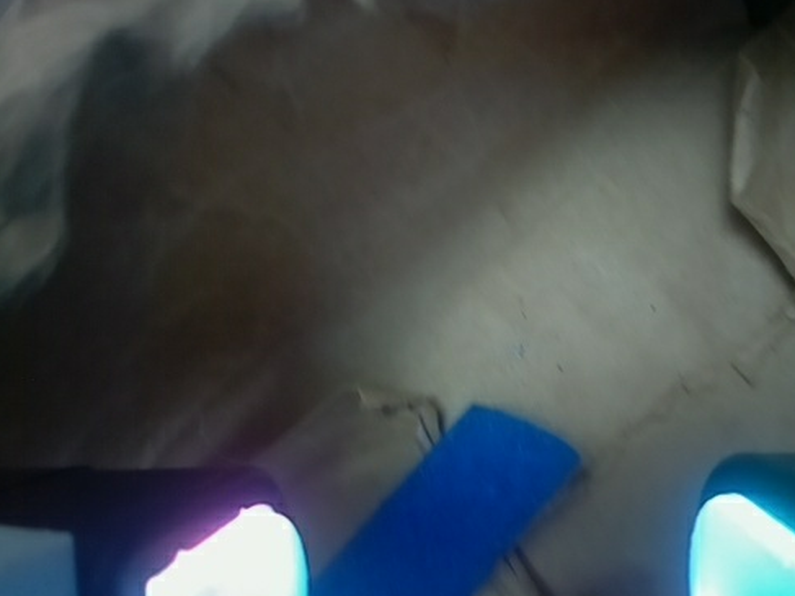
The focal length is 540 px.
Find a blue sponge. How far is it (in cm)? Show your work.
Pixel: (397, 585)
Opposite edges: (392, 497), (488, 577)
Apparent size = √((488 - 392)² + (577 - 497)²) = 125 px
True size ≈ 2.9 cm
Depth = focal length · true size / apparent size = 540 · 2.9 / 125 = 12.5 cm
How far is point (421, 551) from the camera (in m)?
0.123
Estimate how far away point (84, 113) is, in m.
0.055
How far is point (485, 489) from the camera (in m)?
0.123
